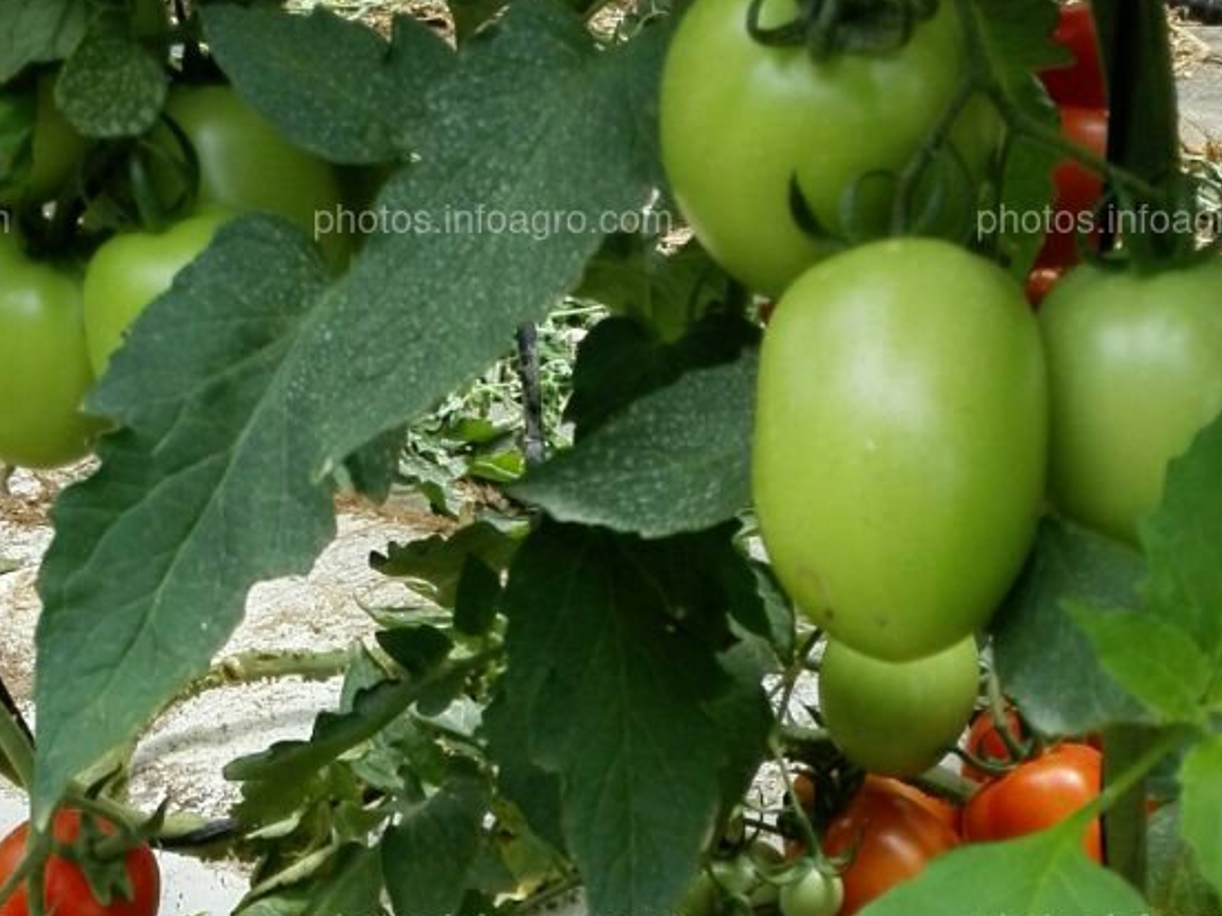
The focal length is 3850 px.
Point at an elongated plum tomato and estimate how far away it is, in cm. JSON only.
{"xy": [899, 444], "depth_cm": 56.3}
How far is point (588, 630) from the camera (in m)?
0.723
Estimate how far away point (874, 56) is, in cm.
57.8
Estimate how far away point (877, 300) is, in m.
0.563
